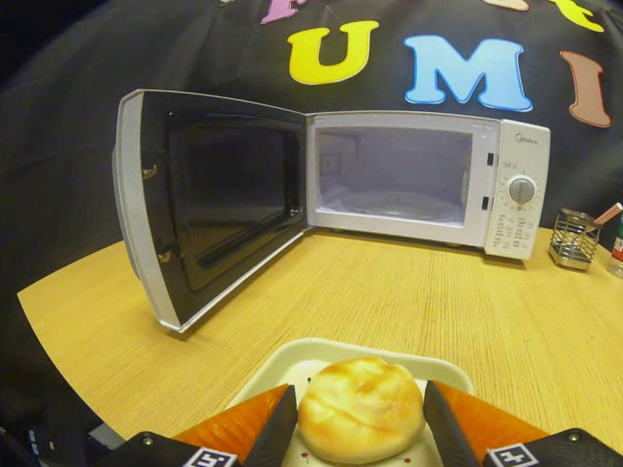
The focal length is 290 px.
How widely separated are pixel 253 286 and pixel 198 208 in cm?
14.8

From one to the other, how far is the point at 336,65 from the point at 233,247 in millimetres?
777

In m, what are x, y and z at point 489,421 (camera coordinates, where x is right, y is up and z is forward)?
(0.069, -0.084, 0.074)

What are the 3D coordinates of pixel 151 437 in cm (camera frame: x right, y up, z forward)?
(-6.3, -7.6, 6.3)

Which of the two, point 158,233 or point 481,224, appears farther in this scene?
point 481,224

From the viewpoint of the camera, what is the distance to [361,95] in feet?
2.49

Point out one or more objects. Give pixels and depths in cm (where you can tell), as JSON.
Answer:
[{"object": "bun", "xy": [360, 421]}, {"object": "microwave", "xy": [427, 181], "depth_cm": 48.9}, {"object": "wire holder", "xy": [573, 240]}, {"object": "wooden table", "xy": [536, 326], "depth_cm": 22.1}]

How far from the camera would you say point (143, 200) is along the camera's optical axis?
198 millimetres

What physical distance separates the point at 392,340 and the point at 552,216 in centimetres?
68.1

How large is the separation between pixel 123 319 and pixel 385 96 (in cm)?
84.0

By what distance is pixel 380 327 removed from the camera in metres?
0.26

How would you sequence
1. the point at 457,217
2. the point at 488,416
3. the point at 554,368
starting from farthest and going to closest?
the point at 457,217
the point at 554,368
the point at 488,416

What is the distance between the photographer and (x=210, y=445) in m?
0.07

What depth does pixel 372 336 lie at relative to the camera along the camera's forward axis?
24.9 centimetres

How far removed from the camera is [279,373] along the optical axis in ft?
0.61

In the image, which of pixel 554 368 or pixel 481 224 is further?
pixel 481 224

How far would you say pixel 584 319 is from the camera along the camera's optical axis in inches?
8.24

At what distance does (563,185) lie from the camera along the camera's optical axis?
1.749 ft
